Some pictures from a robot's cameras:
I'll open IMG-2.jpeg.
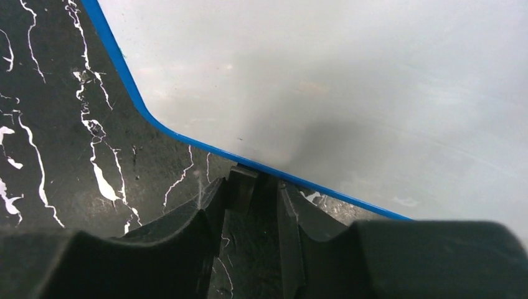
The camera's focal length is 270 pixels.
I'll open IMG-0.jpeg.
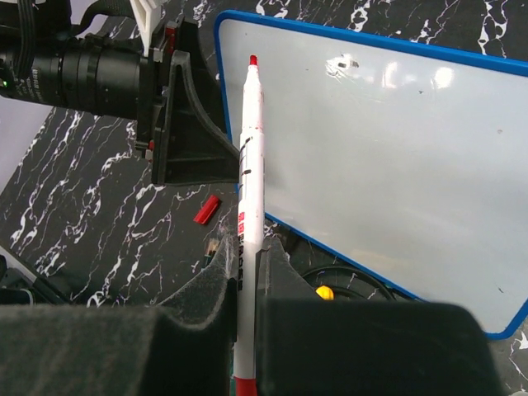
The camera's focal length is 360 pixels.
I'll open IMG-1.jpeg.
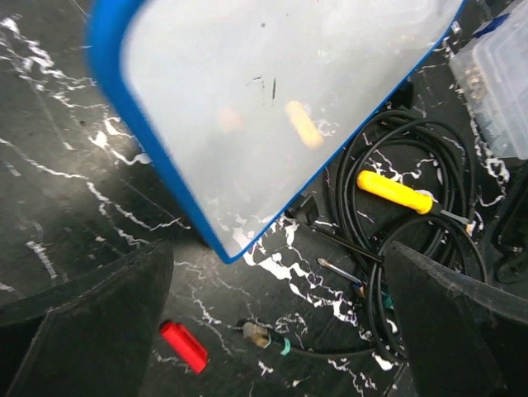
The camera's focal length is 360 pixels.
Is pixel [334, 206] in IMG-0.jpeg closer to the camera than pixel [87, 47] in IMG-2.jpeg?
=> no
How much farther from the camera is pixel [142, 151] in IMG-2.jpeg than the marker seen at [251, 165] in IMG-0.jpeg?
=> 2.8 centimetres
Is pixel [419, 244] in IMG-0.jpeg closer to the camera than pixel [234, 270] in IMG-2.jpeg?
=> no
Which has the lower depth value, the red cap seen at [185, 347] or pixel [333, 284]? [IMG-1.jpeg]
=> the red cap seen at [185, 347]
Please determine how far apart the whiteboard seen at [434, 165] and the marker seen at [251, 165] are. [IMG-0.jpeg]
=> 15.0 centimetres
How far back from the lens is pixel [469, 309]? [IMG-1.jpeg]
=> 7.9 centimetres
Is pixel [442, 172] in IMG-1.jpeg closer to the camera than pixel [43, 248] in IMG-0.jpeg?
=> yes
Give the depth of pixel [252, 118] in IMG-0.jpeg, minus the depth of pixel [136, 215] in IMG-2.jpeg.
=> -2.8 centimetres
